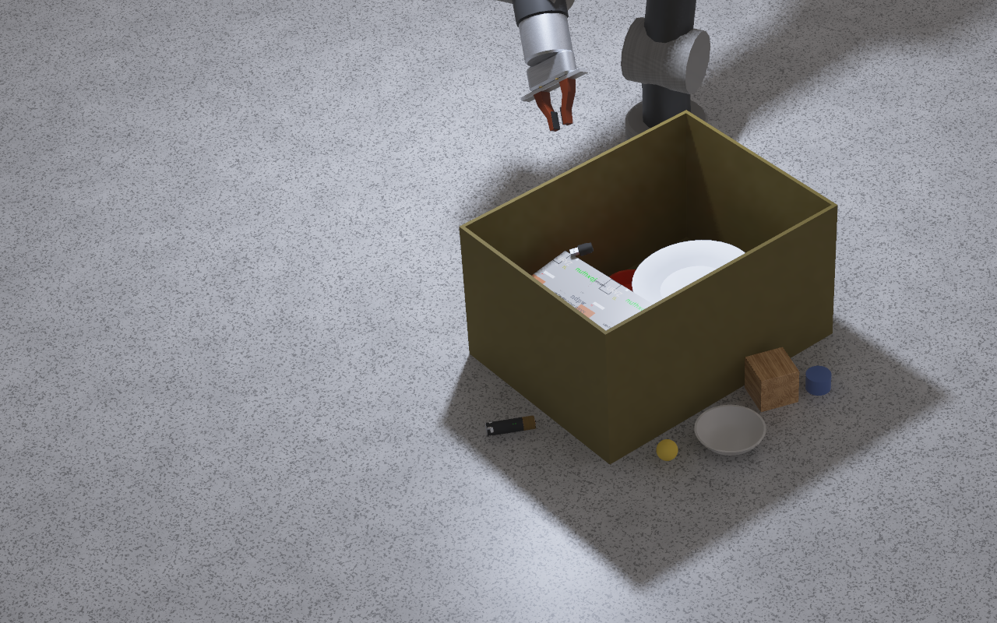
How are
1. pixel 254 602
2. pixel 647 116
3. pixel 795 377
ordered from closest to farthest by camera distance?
pixel 254 602
pixel 795 377
pixel 647 116

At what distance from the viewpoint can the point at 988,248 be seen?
3.459m

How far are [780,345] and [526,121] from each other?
69.5 centimetres

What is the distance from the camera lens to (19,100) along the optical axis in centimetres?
389.4

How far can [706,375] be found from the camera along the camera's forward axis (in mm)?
3192

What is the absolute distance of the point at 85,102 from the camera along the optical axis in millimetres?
3878

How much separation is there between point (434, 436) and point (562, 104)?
49.0 cm

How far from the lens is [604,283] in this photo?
3.232 meters

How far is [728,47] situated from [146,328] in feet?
3.563

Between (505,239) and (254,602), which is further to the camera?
(505,239)

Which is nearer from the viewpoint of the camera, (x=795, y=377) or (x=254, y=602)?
(x=254, y=602)

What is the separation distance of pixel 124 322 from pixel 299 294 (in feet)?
0.823

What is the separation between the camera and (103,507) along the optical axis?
3.142 meters

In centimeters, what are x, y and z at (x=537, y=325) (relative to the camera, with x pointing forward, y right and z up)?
(314.5, 5.1, -1.8)

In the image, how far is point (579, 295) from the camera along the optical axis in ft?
10.580

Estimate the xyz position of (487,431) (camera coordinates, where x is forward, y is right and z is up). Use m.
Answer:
(3.196, -0.015, -0.158)

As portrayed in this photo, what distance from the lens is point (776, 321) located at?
127.35 inches
